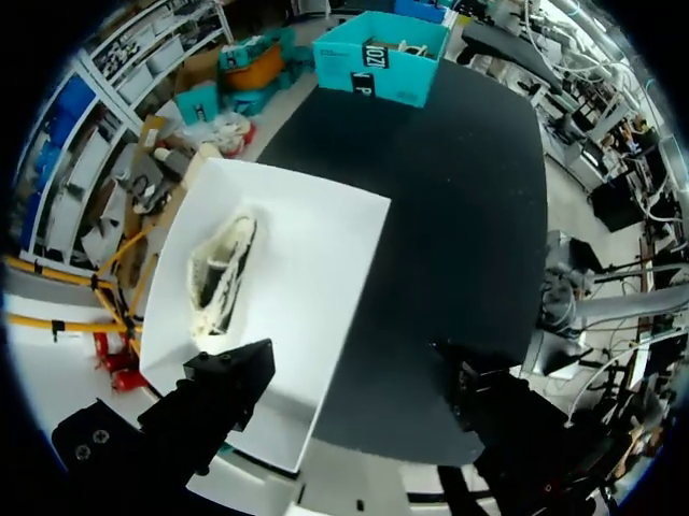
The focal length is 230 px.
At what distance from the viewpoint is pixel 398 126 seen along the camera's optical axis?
0.458 meters

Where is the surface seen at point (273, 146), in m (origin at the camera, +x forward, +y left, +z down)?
(0.440, 0.173, -0.263)

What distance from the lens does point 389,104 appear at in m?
0.473

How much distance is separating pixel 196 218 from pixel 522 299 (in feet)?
2.113

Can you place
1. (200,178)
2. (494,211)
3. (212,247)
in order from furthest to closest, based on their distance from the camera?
1. (494,211)
2. (212,247)
3. (200,178)

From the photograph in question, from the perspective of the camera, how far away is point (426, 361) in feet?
1.181

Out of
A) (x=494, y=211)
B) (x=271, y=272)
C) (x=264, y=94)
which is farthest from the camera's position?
(x=264, y=94)

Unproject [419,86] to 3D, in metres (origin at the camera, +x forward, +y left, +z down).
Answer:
(0.380, -0.154, -0.402)

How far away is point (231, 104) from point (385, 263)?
1.697 metres

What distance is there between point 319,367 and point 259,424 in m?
0.146

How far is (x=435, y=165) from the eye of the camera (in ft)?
1.435

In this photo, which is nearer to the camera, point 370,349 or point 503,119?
point 370,349

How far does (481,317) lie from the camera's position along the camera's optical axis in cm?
37.7

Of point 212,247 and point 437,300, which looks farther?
point 437,300

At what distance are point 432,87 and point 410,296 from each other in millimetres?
619

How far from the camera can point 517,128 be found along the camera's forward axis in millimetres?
492

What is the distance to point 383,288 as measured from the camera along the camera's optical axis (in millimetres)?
383

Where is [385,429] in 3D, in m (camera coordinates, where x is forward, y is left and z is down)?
(0.333, -0.063, 0.302)

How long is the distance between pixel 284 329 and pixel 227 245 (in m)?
0.175

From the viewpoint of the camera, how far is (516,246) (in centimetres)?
40.6

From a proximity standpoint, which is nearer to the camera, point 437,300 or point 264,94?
point 437,300

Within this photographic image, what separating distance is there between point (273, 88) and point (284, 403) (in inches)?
79.48

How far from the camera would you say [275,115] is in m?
1.360
